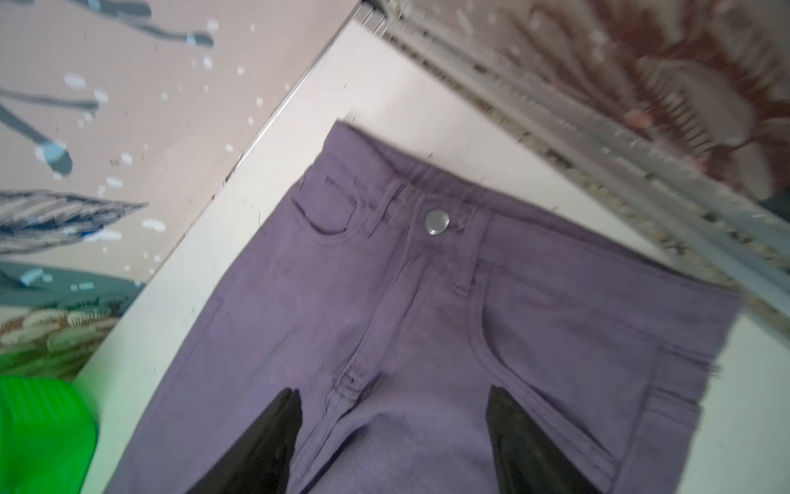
How long is a straight line from the fingertips to the metal waistband button at 437,222? In centimeters, please.
Answer:
approx. 13.0 centimeters
